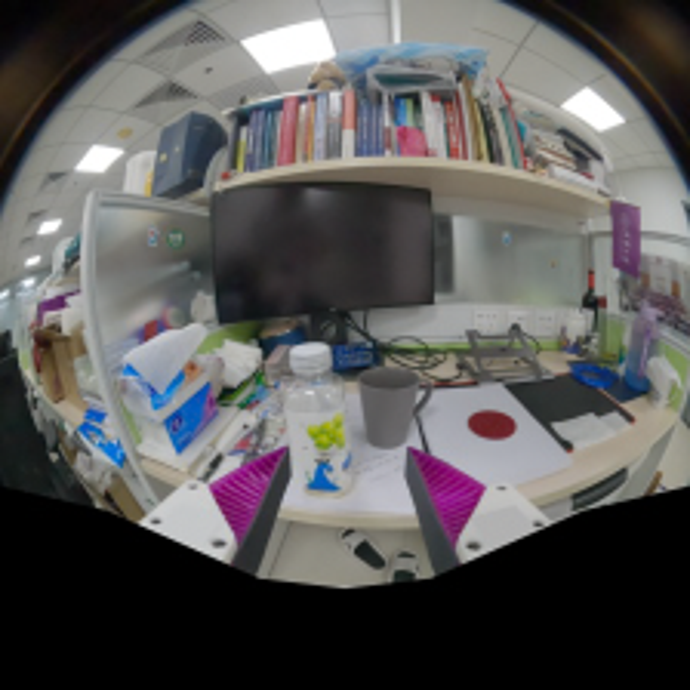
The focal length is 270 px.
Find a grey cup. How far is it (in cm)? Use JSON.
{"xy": [389, 405], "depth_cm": 34.4}
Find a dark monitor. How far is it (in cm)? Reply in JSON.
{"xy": [321, 247], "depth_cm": 58.0}
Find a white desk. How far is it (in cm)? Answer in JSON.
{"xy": [365, 488], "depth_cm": 30.0}
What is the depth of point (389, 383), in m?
0.404
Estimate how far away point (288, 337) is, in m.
0.672
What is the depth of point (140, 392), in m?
0.300
